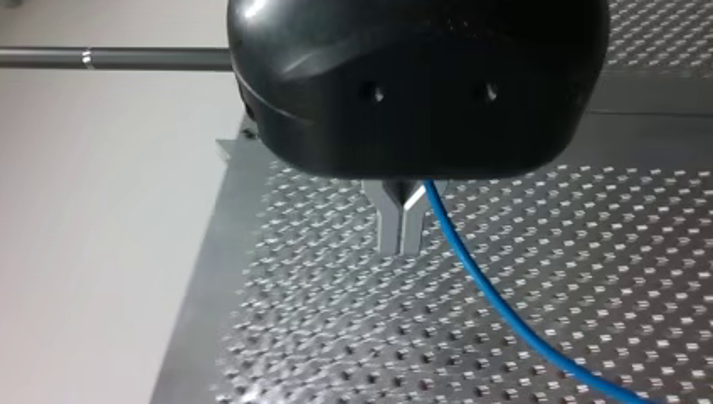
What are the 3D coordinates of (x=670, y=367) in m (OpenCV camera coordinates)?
(0.222, 0.108, 0.369)

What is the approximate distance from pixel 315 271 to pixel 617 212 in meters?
0.265

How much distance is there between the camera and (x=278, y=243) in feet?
1.514

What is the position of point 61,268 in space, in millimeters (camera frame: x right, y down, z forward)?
(-668, 112, 1139)

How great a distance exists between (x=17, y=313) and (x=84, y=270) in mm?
161

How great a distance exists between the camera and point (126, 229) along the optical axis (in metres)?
1.171

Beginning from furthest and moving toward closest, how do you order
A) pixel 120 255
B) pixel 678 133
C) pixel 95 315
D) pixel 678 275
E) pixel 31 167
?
pixel 31 167 → pixel 120 255 → pixel 95 315 → pixel 678 133 → pixel 678 275

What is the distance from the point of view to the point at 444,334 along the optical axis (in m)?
0.401

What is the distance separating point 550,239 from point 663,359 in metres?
0.120

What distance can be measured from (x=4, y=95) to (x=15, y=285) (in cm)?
68.9

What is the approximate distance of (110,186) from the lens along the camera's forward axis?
1250 millimetres

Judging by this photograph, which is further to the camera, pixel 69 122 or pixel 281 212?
pixel 69 122

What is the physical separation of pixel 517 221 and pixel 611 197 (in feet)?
0.276

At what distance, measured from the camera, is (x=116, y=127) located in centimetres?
136.1

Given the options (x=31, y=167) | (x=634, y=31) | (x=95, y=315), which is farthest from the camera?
(x=31, y=167)

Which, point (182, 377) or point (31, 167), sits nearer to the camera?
point (182, 377)

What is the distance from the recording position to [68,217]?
1.214 meters

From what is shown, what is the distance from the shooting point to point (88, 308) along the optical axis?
1.074 metres

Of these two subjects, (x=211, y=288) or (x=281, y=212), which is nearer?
(x=211, y=288)

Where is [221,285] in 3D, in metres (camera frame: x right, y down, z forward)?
(-0.123, 0.059, 0.446)

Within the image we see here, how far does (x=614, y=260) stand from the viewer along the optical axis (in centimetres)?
41.7

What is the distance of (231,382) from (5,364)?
91.4 cm

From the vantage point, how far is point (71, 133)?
4.491 feet
